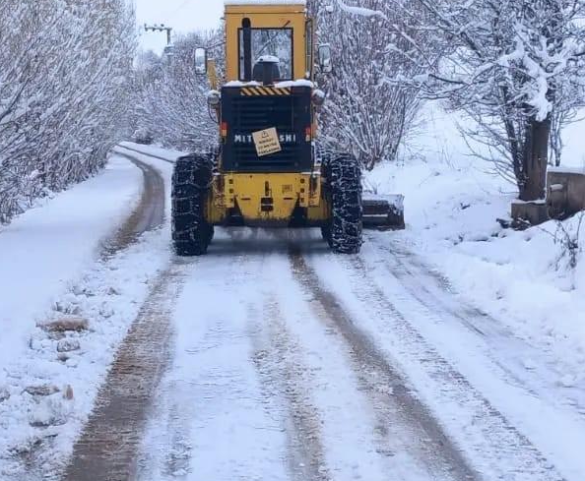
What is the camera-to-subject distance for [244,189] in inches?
463

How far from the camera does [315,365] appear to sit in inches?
261

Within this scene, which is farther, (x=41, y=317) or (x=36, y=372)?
(x=41, y=317)

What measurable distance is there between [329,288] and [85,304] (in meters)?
2.51

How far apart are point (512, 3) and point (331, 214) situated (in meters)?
3.50

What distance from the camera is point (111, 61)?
27047 mm

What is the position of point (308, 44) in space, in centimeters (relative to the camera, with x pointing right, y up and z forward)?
(22, 268, 1264)

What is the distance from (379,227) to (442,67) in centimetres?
270

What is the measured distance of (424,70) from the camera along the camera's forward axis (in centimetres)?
1271

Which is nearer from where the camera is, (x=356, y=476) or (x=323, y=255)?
(x=356, y=476)

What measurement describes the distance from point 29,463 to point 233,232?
9882mm

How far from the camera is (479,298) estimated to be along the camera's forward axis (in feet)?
29.2

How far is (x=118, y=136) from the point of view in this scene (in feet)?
130

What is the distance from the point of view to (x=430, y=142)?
26402 millimetres

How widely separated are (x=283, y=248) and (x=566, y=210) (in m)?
3.70

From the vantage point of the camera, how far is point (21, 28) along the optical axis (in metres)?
13.2

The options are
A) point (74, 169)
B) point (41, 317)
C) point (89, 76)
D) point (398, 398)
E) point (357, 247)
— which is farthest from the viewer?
point (74, 169)

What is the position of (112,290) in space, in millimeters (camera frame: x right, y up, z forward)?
(-1800, -503, 9231)

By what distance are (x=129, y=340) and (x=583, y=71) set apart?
716cm

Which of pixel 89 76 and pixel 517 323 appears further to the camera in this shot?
pixel 89 76

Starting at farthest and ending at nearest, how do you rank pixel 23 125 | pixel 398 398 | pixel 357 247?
pixel 23 125
pixel 357 247
pixel 398 398

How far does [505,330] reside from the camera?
765cm

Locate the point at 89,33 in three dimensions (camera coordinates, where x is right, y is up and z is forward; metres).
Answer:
(-4.84, 4.92, 21.73)
